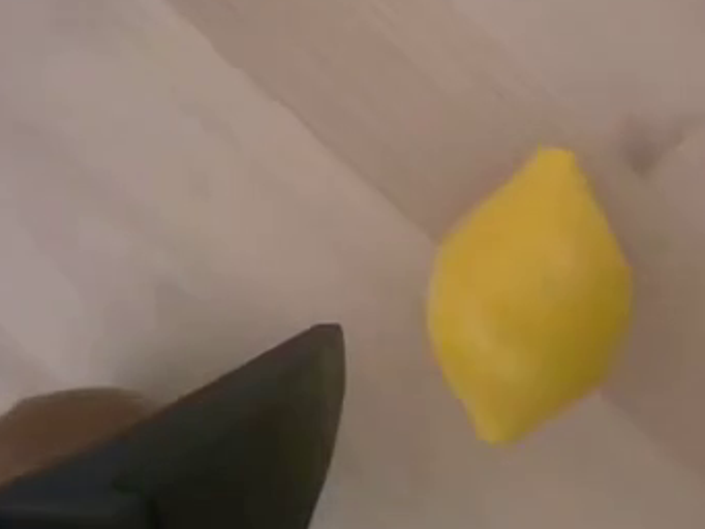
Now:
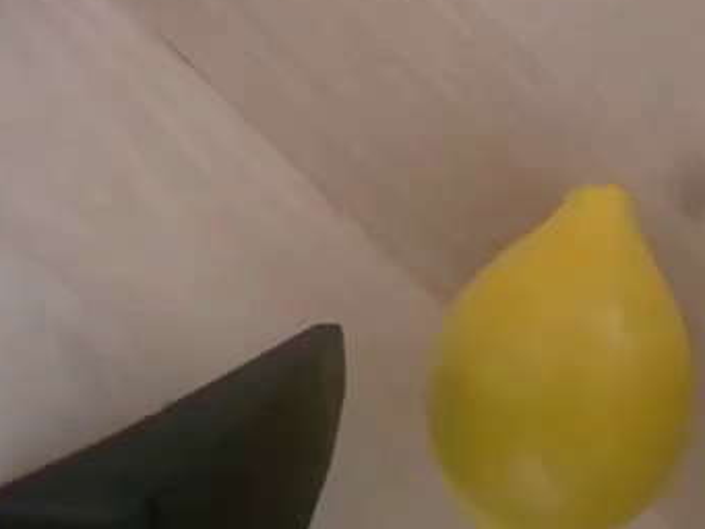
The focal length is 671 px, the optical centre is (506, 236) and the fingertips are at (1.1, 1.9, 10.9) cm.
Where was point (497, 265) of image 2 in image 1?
[476, 212]
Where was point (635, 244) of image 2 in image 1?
[583, 195]
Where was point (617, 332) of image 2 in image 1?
[570, 266]
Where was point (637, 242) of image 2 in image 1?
[585, 194]
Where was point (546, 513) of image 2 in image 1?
[519, 392]
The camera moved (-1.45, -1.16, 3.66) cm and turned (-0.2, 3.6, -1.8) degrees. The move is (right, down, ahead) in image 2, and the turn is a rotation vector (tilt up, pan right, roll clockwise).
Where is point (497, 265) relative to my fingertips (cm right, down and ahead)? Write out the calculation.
In image 1: (476, 212)
Lens distortion: small
Corrected for the turn = (476, 212) rotated by (0.2, -3.6, 1.8) degrees = (434, 208)
Parallax in x = 434 - 497 = -63 px
Pixels from centre = 434 - 506 = -72 px
Depth = (focal length × move right - pixels from centre × move ahead) / parallax = (671 × (-1.45) - (-72) × 3.66) / (-63) = (-972.95 - (-263.52)) / (-63) = -709.43 / (-63) = 11.3 cm
Right of the camera = (x - centre x) × depth / focal length = (497 - 506) × 11.3 / 671 = -0.2 cm
Down from the camera = (y - centre y) × depth / focal length = (265 - 236) × 11.3 / 671 = 0.5 cm
Offset = (right, down, depth) - fingertips = (-0.2, 0.5, 11.3) - (1.1, 1.9, 10.9) = (-1.3, -1.4, 0.4) cm
Between the fingers? maybe
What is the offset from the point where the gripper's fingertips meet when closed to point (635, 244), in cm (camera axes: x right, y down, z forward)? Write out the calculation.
In image 1: (583, 195)
Lens distortion: small
Corrected for the turn = (583, 195) rotated by (0.2, -3.6, 1.8) degrees = (542, 195)
Parallax in x = 542 - 635 = -93 px
Pixels from centre = 542 - 506 = 36 px
Depth = (focal length × move right - pixels from centre × move ahead) / parallax = (671 × (-1.45) - 36 × 3.66) / (-93) = (-972.95 - 131.76) / (-93) = -1104.71 / (-93) = 11.9 cm
Right of the camera = (x - centre x) × depth / focal length = (635 - 506) × 11.9 / 671 = 2.3 cm
Down from the camera = (y - centre y) × depth / focal length = (244 - 236) × 11.9 / 671 = 0.1 cm
Offset = (right, down, depth) - fingertips = (2.3, 0.1, 11.9) - (1.1, 1.9, 10.9) = (1.2, -1.8, 1.0) cm
Between the fingers? maybe
